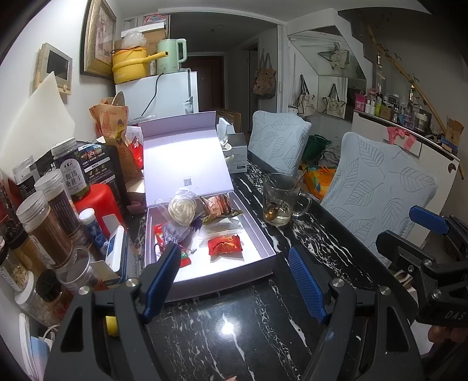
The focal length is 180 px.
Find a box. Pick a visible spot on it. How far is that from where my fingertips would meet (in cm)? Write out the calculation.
Where the fingertips would meet: pixel (232, 244), depth ≈ 13.1 cm
Box: pixel (241, 144), depth ≈ 61.9 cm
Forward = object depth − fingertip depth = 61.9 − 13.1 = 48.8 cm
Right of the fingertips ≈ 3.1 cm
Down from the fingertips ≈ -22.3 cm
Total distance = √(forward² + right² + down²) = √(48.8² + 3.1² + (-22.3)²) = 53.7 cm
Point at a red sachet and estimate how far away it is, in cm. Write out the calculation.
Pixel: (220, 245)
Edge pixels: (208, 247), (240, 242)
Apparent span = √((240 − 208)² + (247 − 242)²) = 32 px
Real span ≈ 6.5 cm
Distance from the camera = focal length × real span / apparent span = 180 × 6.5 / 32 = 36.6 cm
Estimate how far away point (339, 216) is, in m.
0.620
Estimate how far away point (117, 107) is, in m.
0.319
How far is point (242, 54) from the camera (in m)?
2.601
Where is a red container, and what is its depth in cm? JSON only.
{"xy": [99, 199], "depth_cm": 27.4}
